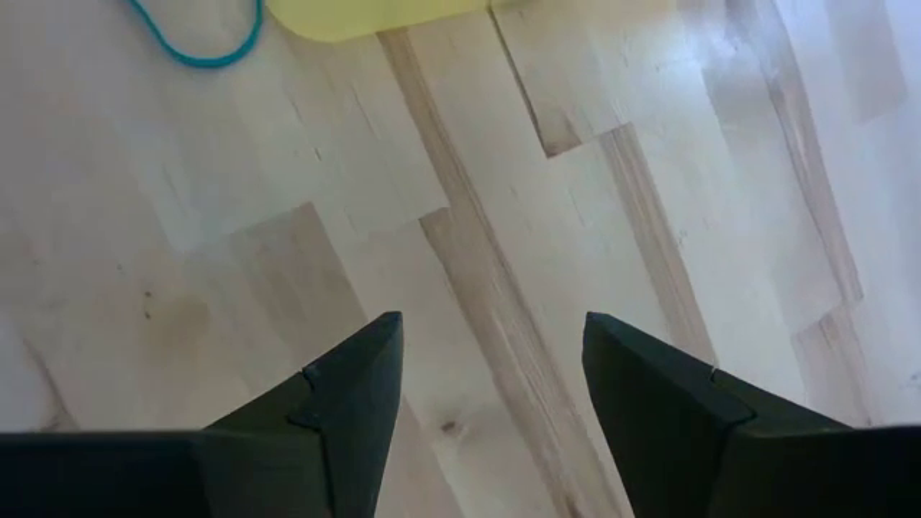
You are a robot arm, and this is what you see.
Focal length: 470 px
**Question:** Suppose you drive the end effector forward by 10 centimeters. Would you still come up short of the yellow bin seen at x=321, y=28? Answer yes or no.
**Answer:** No

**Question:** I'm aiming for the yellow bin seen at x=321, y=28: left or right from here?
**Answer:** Should be left.

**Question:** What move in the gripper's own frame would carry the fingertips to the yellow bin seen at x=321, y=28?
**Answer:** It's 5.6 centimeters to the left, 7.3 centimeters up and 7.6 centimeters forward.

